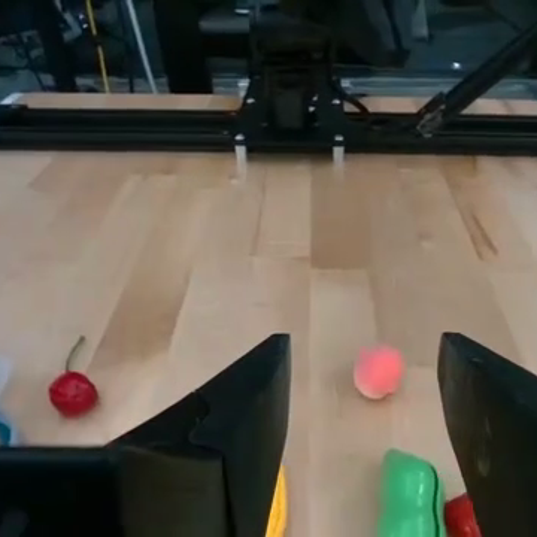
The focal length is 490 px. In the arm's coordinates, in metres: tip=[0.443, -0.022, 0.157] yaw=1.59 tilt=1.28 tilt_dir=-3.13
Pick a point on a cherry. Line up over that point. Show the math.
Cherry: at (72, 391)
Spot straight below the gripper: below the picture
Gap right in the picture ~ -0.149 m
Gap up in the picture ~ 0.103 m
Picture right, in the arm's axes = (cos(yaw), sin(yaw)) = (cos(1.59), sin(1.59)) = (-0.019, 1.000)
Picture up, in the arm's axes = (-sin(yaw), cos(yaw)) = (-1.000, -0.019)
Move = gap right * picture right + gap up * picture up = -0.149 * (-0.019, 1.000) + 0.103 * (-1.000, -0.019) = (-0.100, -0.151) m
Goal = tip + move = (0.443, -0.022) + (-0.100, -0.151) = (0.343, -0.173) m
Length of the move = sqrt((-0.100)**2 + (-0.151)**2) = 0.181 m
Lined up to begin with (within 0.02 m)? 0.181 >= 0.02, so no
